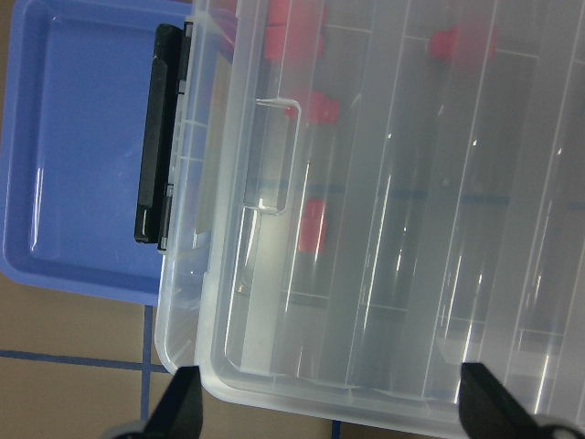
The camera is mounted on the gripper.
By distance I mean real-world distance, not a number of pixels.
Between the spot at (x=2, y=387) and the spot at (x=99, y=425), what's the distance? Approx. 0.132 m
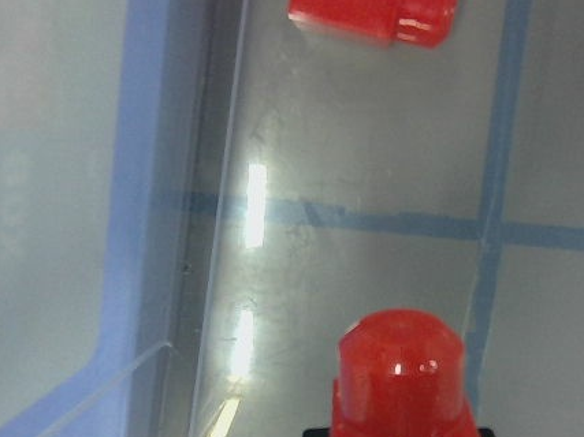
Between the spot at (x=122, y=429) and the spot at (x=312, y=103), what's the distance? Approx. 0.161 m
